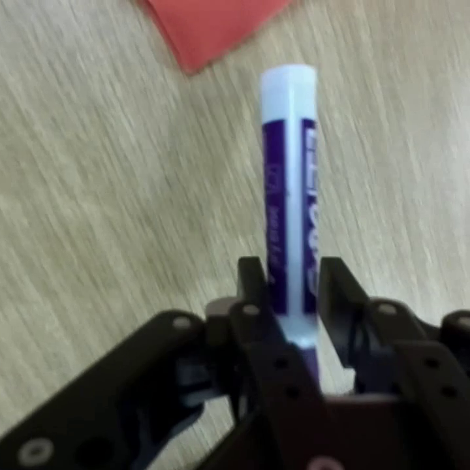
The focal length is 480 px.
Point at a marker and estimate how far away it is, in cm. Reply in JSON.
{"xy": [291, 196], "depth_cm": 14.4}
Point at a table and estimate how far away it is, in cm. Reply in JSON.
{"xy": [10, 196], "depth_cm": 16.7}
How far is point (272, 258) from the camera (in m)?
0.148
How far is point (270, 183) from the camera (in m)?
0.147
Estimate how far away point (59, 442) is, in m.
0.083
